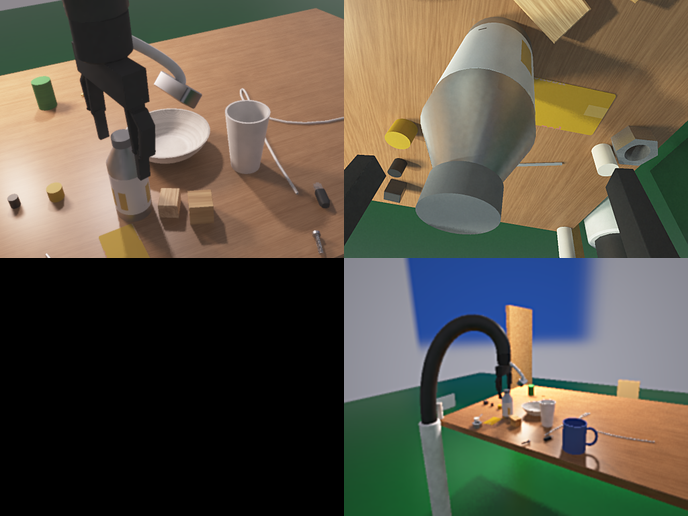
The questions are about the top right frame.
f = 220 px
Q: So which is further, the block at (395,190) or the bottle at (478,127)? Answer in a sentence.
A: Of the block at (395,190) and the bottle at (478,127), the one with the larger depth is the block.
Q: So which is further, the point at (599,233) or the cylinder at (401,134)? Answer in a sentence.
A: Of the point at (599,233) and the cylinder at (401,134), the one with the larger depth is the point at (599,233).
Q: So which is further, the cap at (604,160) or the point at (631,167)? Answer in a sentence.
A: Of the cap at (604,160) and the point at (631,167), the one with the larger depth is the point at (631,167).
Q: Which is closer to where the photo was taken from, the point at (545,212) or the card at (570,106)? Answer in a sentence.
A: Of the two, the point at (545,212) and the card at (570,106), the one nearest the camera is the card at (570,106).
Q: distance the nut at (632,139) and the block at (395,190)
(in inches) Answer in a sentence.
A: The straight-line distance between the nut at (632,139) and the block at (395,190) is 12 in.
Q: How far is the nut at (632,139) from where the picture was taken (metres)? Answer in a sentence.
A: The nut at (632,139) appears at a camera distance of 0.22 m.
